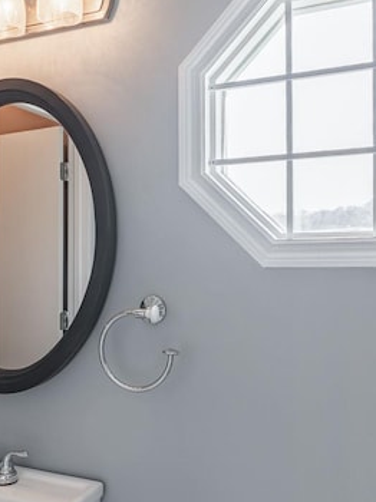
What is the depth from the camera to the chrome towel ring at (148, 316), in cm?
147.3
